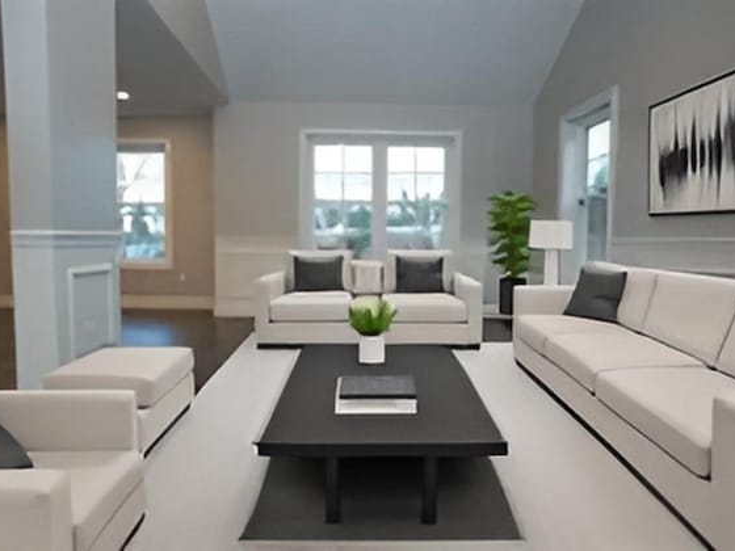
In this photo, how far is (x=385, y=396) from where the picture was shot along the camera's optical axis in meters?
2.82

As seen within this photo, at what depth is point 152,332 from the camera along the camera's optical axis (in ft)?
22.2

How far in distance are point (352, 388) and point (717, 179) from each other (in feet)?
10.3

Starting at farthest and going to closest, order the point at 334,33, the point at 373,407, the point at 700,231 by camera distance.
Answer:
the point at 334,33
the point at 700,231
the point at 373,407

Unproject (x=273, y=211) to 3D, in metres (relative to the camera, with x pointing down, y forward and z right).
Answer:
(-0.79, 8.07, -1.16)

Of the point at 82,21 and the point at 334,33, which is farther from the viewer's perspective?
the point at 334,33

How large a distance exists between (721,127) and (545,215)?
3.43 m

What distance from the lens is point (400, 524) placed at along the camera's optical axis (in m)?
2.40

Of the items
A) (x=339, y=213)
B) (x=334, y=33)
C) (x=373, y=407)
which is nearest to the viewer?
(x=373, y=407)

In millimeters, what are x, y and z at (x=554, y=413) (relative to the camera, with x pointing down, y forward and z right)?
(819, 3860, 1106)

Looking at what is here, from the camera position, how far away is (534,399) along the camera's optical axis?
4180mm

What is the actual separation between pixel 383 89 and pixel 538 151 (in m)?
2.06

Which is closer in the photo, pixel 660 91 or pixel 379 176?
pixel 660 91

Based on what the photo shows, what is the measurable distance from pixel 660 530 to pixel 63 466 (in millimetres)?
2094

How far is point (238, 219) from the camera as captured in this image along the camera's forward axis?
8.07 meters

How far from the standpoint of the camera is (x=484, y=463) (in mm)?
3010

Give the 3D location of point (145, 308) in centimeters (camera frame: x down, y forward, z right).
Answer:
(45, 877, -300)

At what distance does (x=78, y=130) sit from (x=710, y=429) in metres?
3.51

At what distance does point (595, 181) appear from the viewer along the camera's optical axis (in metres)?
6.94

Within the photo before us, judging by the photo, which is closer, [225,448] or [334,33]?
[225,448]

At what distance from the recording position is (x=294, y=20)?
6852mm

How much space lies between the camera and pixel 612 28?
607 cm

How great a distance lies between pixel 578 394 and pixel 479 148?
5.14 metres
